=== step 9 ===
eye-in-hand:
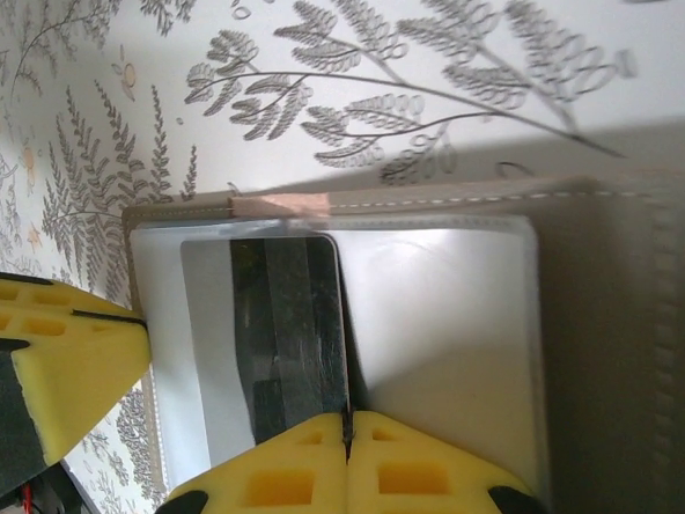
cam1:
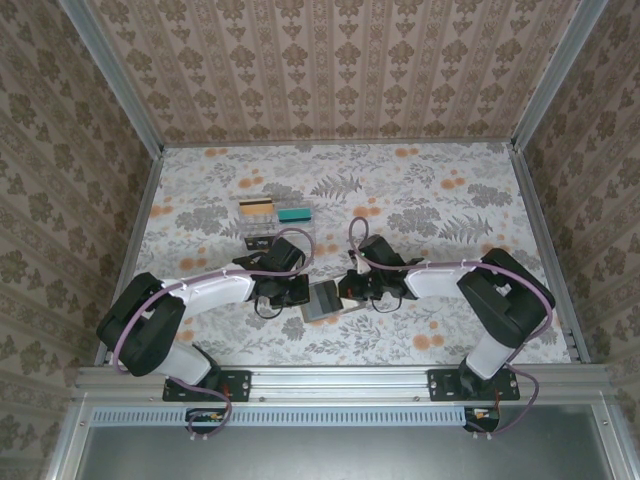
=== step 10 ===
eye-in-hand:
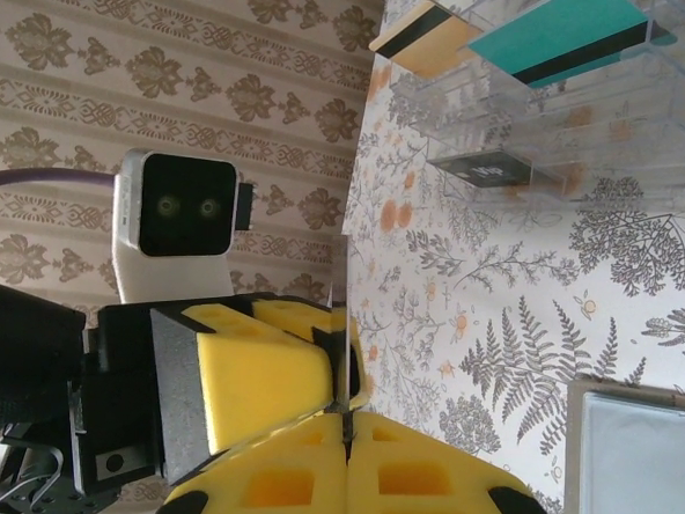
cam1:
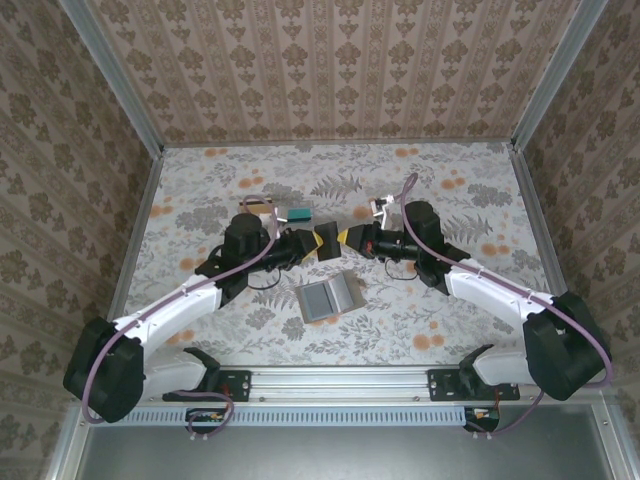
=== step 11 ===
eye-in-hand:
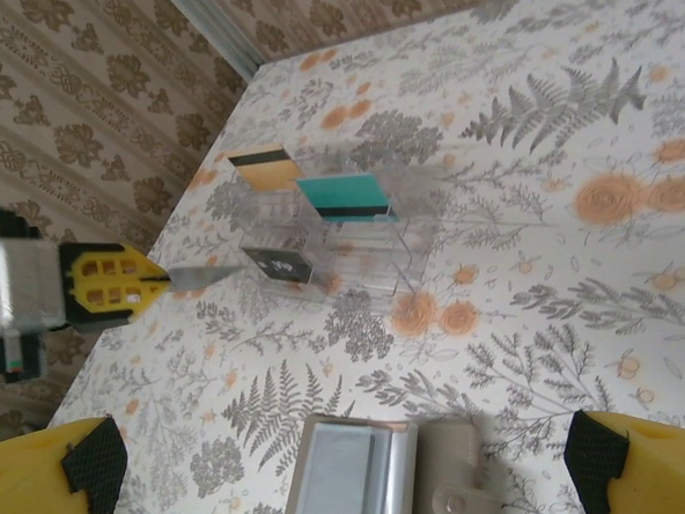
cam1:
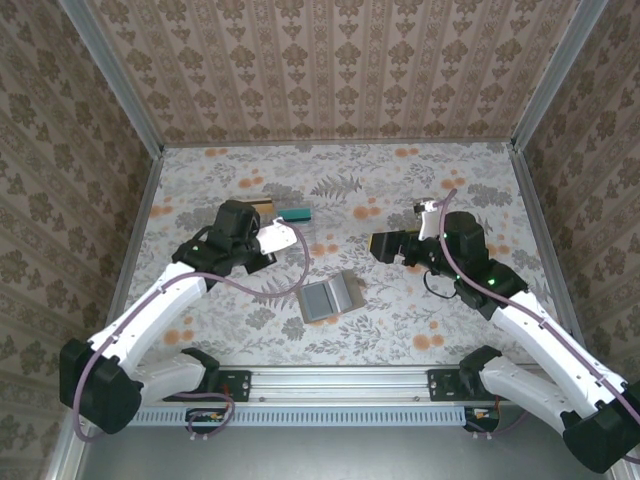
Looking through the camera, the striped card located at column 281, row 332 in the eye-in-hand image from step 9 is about 10.4 cm away.
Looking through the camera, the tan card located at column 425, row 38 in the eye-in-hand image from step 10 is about 30.1 cm away.
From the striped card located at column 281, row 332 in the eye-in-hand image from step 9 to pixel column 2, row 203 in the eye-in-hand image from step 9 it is 27.5 cm.
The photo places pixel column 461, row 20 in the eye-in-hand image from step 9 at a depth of 7.4 cm.
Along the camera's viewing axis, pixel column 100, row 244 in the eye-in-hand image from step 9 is 19.0 cm out.
